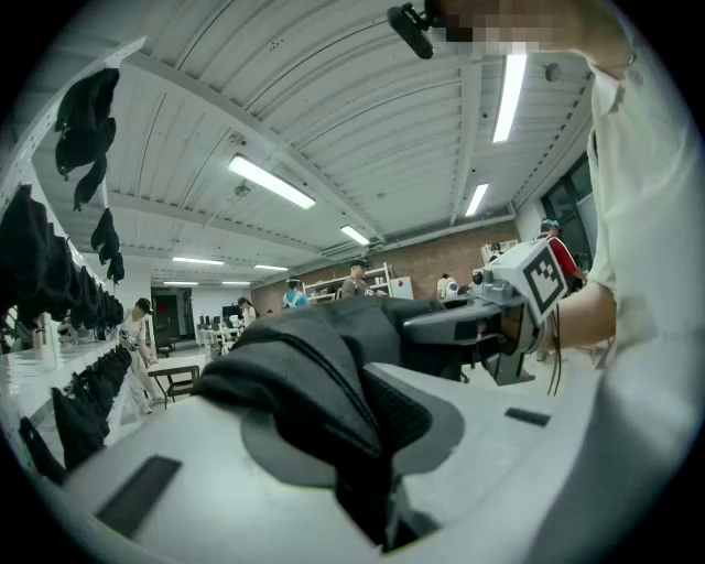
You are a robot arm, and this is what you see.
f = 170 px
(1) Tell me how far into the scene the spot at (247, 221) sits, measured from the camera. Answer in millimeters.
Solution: Maybe 2783 mm.
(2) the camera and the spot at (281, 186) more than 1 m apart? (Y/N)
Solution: Y.
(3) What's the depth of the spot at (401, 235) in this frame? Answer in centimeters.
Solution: Depth: 453.7 cm.
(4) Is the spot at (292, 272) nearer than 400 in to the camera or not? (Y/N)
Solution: Y.
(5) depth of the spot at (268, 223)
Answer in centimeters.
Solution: About 300.6 cm from the camera.
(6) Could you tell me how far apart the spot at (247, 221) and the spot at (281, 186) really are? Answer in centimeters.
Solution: About 164.0 cm apart.
